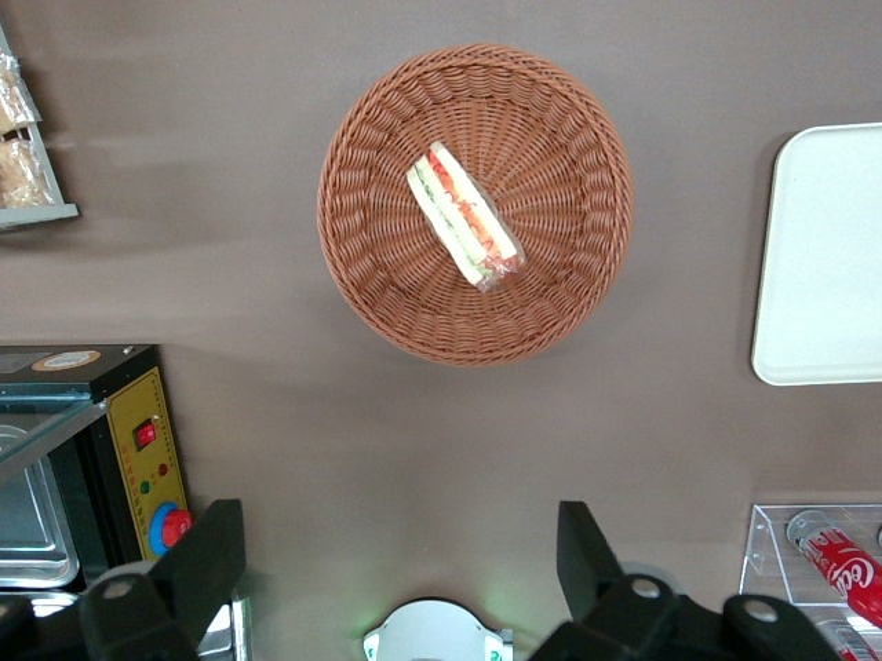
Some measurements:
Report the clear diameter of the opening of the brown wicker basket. about 273 millimetres
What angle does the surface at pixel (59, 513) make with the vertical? about 67 deg
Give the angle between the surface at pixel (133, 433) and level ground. about 89 deg
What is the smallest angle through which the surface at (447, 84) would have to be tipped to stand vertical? about 28 deg
